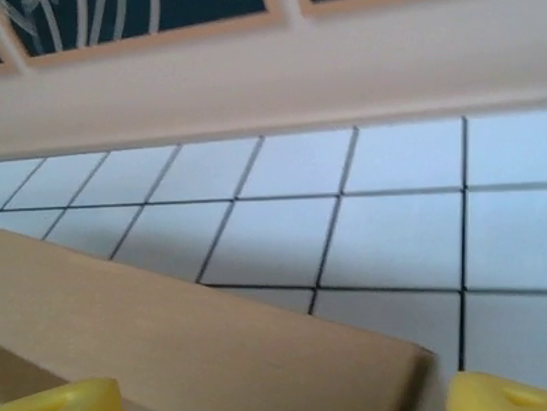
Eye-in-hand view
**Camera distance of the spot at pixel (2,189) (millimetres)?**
around 643 mm

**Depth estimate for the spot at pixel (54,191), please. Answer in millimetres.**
around 602 mm

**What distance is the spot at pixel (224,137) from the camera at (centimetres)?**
around 58.1 cm

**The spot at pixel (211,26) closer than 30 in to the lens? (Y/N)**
Y

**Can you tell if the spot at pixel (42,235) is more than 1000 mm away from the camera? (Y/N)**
N

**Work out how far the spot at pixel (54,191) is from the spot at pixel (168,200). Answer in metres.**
around 0.166 m

